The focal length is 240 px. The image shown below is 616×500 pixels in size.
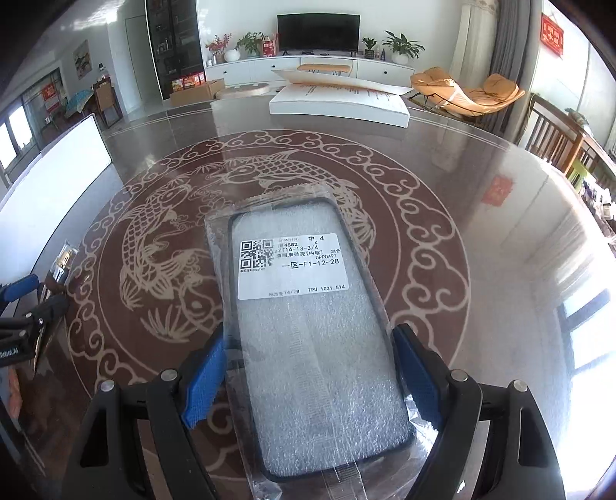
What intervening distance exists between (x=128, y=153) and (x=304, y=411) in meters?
0.437

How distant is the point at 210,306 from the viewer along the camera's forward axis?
0.426 ft

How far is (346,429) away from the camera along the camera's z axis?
8.3cm

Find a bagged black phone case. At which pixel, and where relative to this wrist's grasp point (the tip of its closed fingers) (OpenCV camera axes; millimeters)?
[308,327], offset (-2, -7, -22)

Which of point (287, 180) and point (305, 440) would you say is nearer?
point (305, 440)

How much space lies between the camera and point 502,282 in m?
0.137

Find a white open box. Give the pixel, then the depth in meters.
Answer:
[339, 102], 0.274 meters

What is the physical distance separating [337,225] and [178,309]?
0.357ft

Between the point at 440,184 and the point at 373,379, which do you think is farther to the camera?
the point at 440,184

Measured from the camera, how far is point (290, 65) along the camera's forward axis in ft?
6.195

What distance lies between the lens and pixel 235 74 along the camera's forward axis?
201.4 centimetres

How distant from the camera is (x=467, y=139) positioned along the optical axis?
0.938 feet

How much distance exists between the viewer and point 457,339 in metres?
0.116

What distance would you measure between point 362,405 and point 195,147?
314mm

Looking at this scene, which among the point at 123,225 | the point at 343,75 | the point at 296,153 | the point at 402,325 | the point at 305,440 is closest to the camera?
the point at 305,440

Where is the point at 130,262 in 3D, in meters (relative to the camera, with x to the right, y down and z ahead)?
(-0.144, -0.001, 0.148)

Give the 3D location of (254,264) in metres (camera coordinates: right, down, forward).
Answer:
(-0.030, 0.001, 0.122)

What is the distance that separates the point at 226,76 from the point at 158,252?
305.4 cm

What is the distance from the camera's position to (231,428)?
0.299ft
